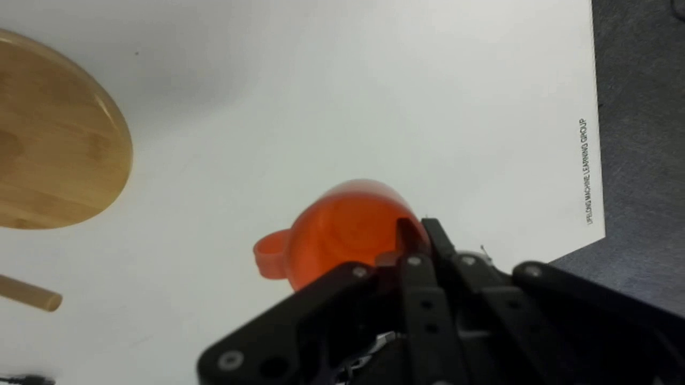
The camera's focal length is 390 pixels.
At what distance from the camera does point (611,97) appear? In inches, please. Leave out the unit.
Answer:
49.2
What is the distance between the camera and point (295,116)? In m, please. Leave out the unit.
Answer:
0.318
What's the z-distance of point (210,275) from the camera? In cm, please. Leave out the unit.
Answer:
39.9
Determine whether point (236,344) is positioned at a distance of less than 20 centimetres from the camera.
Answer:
Yes.
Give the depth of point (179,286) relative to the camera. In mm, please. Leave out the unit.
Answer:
398
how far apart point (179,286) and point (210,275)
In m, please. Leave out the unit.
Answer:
0.034
